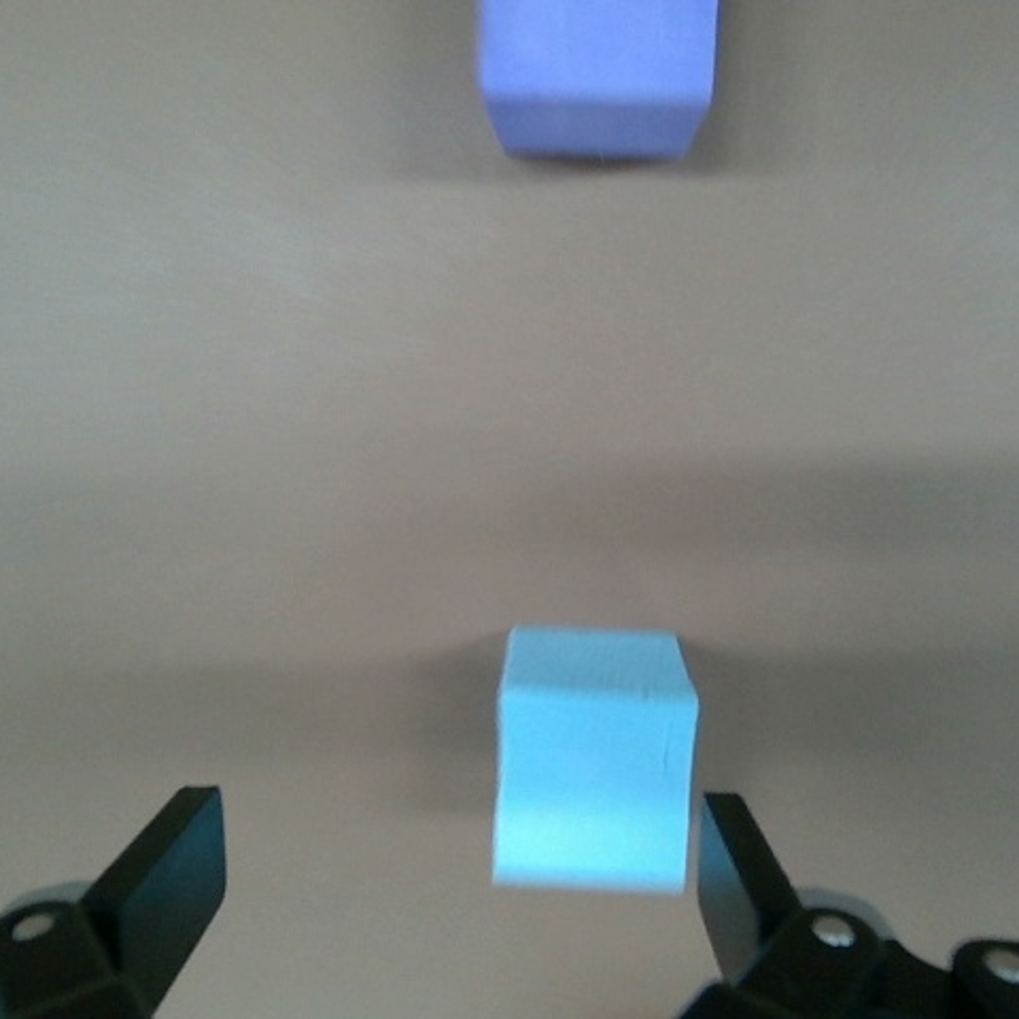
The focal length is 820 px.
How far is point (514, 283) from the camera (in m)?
0.28
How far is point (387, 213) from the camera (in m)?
0.28
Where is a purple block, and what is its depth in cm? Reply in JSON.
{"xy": [597, 75], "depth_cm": 21.0}
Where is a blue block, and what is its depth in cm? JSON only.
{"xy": [597, 754], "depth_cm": 23.8}
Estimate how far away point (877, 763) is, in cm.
30.5
